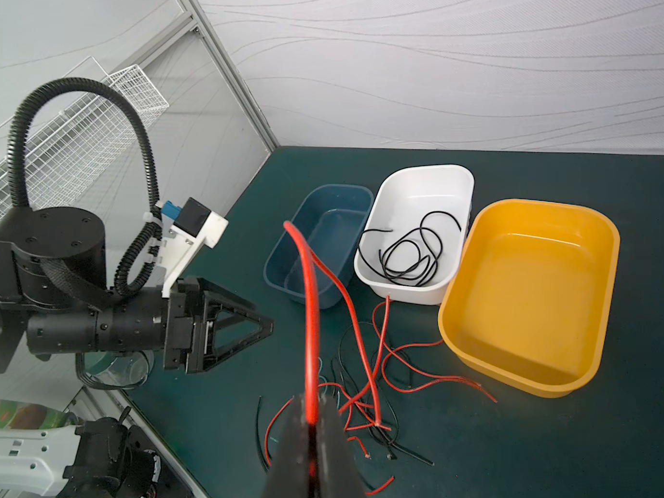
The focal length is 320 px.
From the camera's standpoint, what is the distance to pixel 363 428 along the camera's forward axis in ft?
1.519

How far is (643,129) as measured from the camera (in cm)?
53.3

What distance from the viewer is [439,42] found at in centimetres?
56.1

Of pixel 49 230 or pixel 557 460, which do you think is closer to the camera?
pixel 49 230

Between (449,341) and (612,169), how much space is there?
397mm

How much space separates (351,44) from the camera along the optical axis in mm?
641

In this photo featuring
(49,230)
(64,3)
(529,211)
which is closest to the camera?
(49,230)

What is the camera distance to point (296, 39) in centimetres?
68.7

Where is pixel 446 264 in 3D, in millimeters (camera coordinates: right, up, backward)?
(186, -22, -551)

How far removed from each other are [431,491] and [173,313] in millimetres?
351

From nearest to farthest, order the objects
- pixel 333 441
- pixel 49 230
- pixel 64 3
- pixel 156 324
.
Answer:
pixel 333 441 < pixel 49 230 < pixel 156 324 < pixel 64 3

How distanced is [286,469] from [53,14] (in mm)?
840

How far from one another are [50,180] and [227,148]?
1.410 ft

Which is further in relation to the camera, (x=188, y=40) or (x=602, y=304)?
(x=188, y=40)

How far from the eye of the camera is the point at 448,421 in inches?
17.05

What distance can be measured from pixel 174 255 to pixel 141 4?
68.3 cm

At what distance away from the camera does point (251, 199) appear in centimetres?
89.6

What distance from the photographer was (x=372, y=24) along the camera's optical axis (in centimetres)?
58.8

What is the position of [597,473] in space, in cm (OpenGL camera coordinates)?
(26.7, -21.3, -36.1)

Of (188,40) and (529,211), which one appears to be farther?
(188,40)

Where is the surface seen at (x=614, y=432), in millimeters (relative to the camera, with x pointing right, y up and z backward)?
(295, -181, -373)

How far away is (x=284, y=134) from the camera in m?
0.975

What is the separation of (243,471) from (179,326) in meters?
0.324
